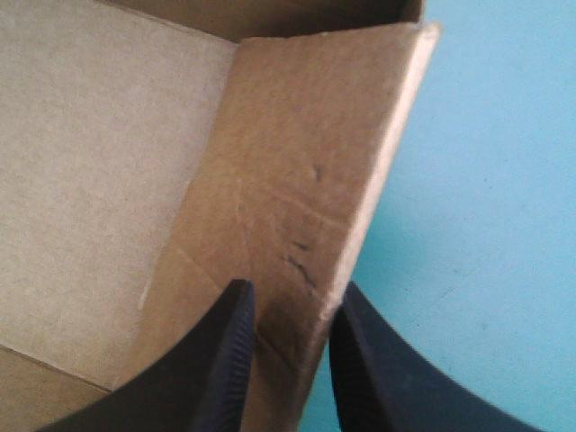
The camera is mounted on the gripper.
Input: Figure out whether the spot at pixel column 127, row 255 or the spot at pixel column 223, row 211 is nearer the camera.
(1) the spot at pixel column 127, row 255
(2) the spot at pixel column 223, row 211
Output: 2
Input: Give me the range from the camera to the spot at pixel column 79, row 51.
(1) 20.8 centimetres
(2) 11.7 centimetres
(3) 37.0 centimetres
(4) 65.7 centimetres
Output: 1
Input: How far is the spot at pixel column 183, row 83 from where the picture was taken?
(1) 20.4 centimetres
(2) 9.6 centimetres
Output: 1
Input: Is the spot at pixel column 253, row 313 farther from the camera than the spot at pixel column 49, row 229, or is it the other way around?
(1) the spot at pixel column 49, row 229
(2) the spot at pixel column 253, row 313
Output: 1
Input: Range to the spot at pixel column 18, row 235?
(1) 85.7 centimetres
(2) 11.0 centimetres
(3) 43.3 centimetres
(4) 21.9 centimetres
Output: 4
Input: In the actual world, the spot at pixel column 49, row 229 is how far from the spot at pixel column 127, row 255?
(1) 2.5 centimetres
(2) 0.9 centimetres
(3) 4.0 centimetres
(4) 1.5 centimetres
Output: 3
